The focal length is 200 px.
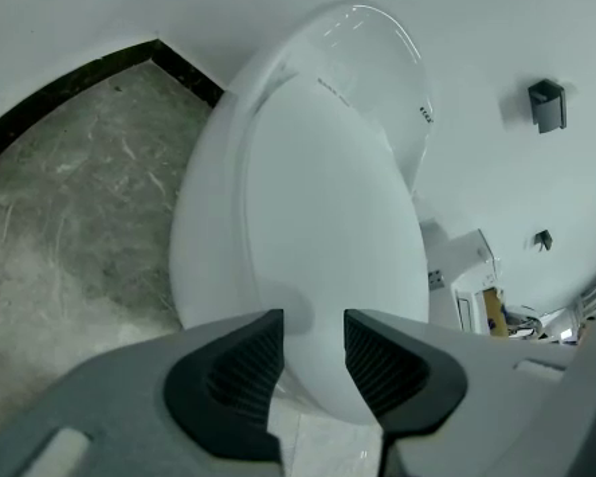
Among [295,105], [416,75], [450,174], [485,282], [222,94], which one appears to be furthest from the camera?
[485,282]

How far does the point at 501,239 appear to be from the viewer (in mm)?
1021

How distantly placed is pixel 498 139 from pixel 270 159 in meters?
0.972

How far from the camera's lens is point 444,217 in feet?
3.120

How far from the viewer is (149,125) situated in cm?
50.0

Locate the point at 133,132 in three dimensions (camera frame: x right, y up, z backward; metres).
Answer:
(-0.492, 0.294, -0.462)

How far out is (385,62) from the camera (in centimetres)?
27.1

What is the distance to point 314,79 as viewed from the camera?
0.232 metres

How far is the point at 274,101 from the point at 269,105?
0.011 metres

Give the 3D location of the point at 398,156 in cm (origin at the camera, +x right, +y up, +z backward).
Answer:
(24.0, 19.4, -42.6)

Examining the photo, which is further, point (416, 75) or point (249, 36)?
point (249, 36)

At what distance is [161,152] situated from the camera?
0.513 metres

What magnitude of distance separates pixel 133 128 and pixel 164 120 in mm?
110

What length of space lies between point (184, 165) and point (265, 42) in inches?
18.41

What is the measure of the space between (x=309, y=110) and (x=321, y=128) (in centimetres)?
2.6

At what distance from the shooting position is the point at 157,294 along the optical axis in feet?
1.392

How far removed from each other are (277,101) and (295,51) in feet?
0.388

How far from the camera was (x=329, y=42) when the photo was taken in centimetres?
23.0

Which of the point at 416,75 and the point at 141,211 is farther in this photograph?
the point at 141,211

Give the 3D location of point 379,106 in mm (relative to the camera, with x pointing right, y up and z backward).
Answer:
(166, 271, -346)

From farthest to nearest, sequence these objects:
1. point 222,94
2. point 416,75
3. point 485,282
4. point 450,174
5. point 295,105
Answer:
point 485,282 → point 450,174 → point 222,94 → point 416,75 → point 295,105

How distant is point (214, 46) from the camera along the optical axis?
485 mm

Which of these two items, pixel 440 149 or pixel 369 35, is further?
pixel 440 149
